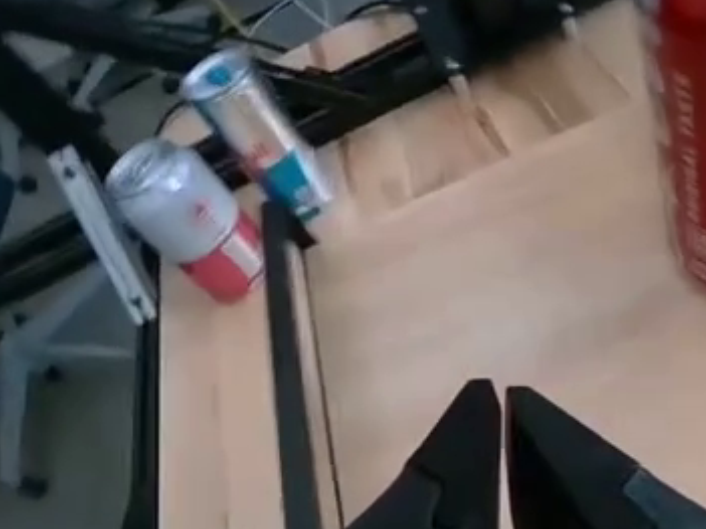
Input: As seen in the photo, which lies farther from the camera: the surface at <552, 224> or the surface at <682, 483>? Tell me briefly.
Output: The surface at <552, 224>.
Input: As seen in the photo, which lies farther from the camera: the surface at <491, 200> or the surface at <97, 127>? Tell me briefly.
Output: The surface at <97, 127>.
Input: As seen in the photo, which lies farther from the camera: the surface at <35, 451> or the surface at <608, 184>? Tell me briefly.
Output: The surface at <35, 451>.
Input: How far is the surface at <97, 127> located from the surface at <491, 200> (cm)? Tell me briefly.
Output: I'd say 42.1 cm.
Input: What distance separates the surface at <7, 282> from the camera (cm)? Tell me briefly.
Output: 68.6 cm or so.
